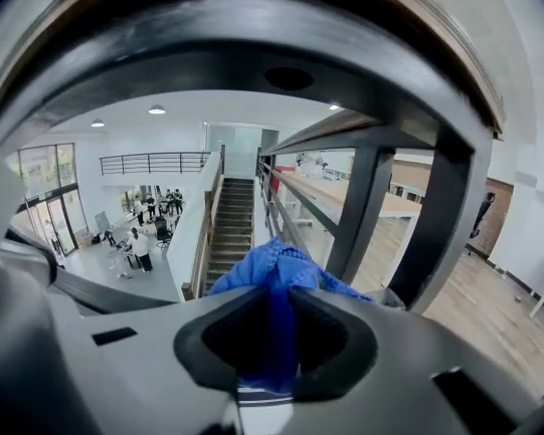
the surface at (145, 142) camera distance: 5.03 meters
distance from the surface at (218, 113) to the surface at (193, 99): 1.10 meters
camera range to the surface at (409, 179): 3.11 meters
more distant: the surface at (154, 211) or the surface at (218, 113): The surface at (154, 211)
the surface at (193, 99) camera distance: 4.37 meters
